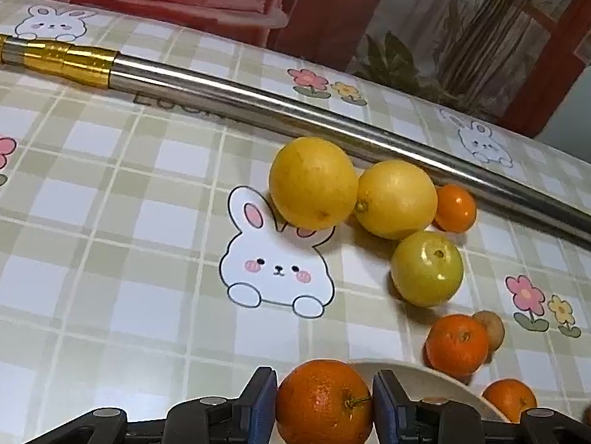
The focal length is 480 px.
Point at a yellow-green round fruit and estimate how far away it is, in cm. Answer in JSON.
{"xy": [425, 266], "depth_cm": 27.8}
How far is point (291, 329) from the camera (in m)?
0.255
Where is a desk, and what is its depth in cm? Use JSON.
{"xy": [7, 281], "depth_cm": 20.4}
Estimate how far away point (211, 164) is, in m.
0.308
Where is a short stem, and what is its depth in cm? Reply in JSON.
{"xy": [354, 403], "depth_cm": 13.3}
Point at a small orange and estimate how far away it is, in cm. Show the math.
Position in the image: (456, 209)
Edges: (452, 233), (458, 186)
Span in pixels = √((458 - 452)² + (233 - 186)²) = 47 px
True span ≈ 3.5 cm
Distance from the camera = focal length × true span / span in pixels = 480 × 3.5 / 47 = 35.7 cm
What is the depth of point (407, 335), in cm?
28.3
